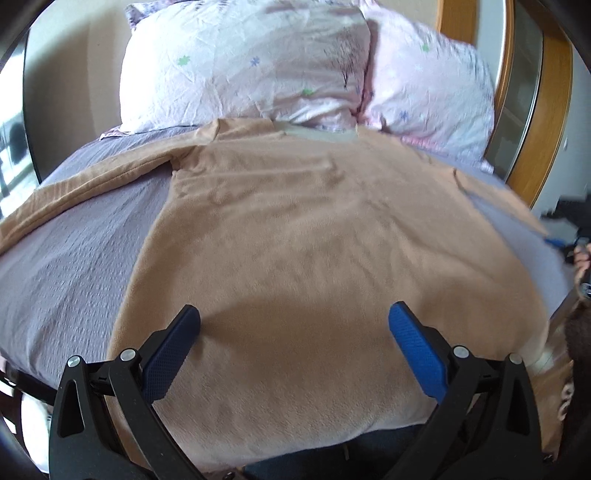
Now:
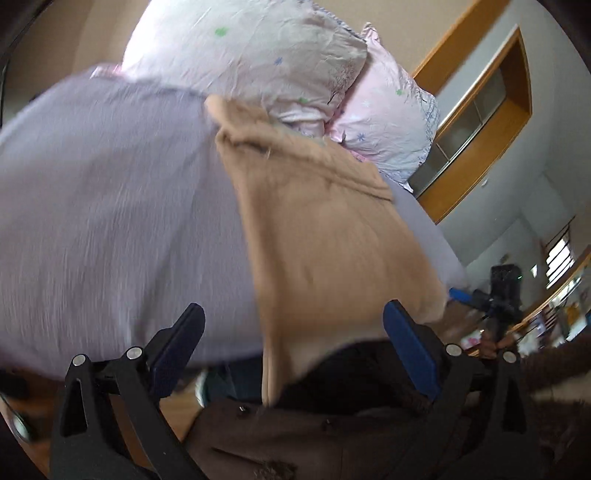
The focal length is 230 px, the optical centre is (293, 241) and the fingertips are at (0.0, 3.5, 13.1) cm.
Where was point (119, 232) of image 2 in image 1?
[46, 279]
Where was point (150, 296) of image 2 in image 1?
[43, 331]
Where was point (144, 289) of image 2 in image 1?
[41, 326]
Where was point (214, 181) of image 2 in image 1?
[143, 213]
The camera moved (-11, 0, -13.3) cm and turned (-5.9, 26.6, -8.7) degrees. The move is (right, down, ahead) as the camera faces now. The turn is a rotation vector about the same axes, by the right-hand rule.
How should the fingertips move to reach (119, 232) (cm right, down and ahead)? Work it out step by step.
Match in image 1: (46, 279)
Lens distortion: too large to triangulate
Estimated depth ≈ 13.3 cm
Right of the camera ≈ -12.8 cm
Down from the camera ≈ -0.7 cm
Offset = (right, down, depth) - fingertips = (-12.8, -0.7, 13.3) - (0.0, 3.5, 13.1) = (-12.8, -4.2, 0.2) cm
Would the fingertips close on that exact spot? no
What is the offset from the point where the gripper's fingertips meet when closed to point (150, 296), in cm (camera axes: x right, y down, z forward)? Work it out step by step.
Match in image 1: (43, 331)
Lens distortion: too large to triangulate
Estimated depth ≈ 12.1 cm
Right of the camera ≈ -9.0 cm
Down from the camera ≈ 3.4 cm
Offset = (right, down, depth) - fingertips = (-9.0, 3.4, 12.1) - (0.0, 3.5, 13.1) = (-9.0, -0.1, -1.0) cm
Would the fingertips close on that exact spot? no
